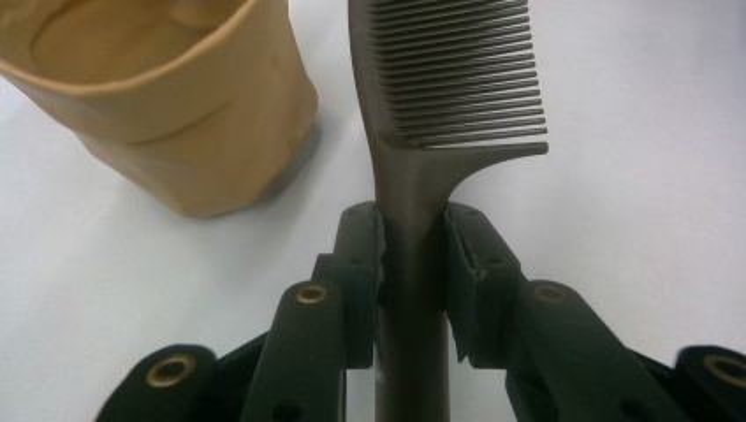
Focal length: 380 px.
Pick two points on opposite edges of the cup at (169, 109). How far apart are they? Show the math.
True size ≈ 8.9 cm
Endpoints: (43, 109), (315, 109)
Size in the image = 315 - 43 = 272 px
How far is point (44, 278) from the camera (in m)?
0.14
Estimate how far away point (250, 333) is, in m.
0.14
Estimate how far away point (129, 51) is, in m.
0.13
